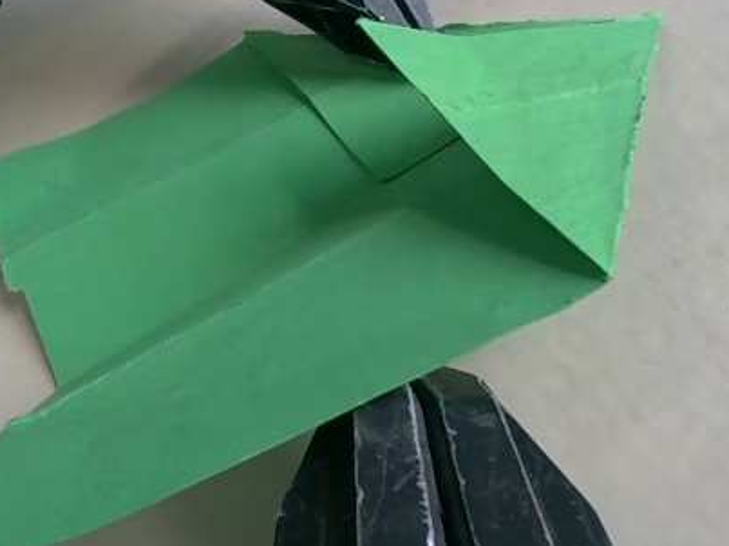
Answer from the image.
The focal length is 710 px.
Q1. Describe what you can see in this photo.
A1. A folded piece of green paper or thin card fills much of the view, with creases running along it and one end folded up. Dark, scuffed gripper fingers show at the top and bottom edges. The surface behind is plain and pale.

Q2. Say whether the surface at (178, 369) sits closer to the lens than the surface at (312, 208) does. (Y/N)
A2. Y

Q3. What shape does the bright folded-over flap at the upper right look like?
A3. Roughly a triangle

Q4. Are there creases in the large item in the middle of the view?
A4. Yes, it has several visible fold lines.

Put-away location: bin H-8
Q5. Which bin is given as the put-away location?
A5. The put-away location is bin H-8.

